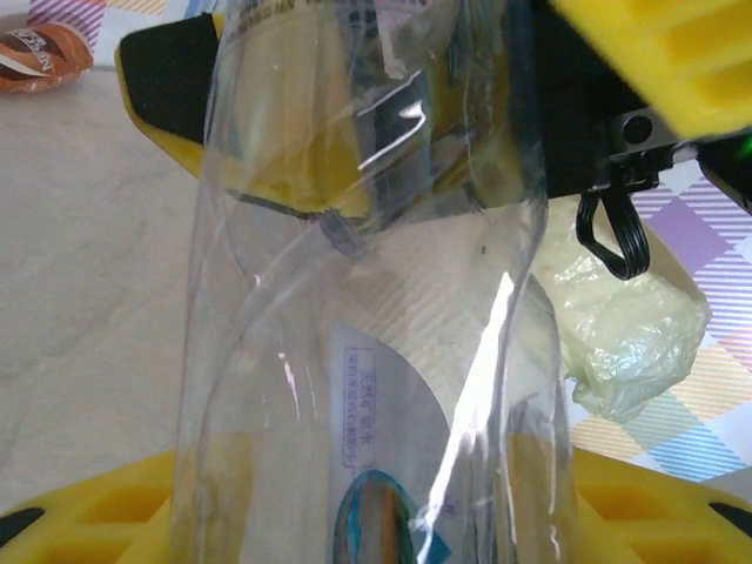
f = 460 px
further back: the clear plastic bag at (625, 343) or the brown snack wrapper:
the brown snack wrapper
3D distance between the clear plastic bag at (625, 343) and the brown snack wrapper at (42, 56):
607 millimetres
